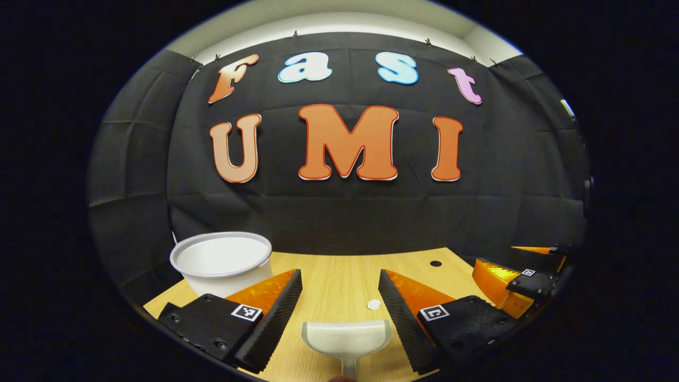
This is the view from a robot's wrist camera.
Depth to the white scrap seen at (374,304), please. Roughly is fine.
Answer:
Somewhere near 35 cm.
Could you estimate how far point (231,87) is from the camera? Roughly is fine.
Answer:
It's 50 cm away.
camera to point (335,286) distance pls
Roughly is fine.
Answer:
About 44 cm.
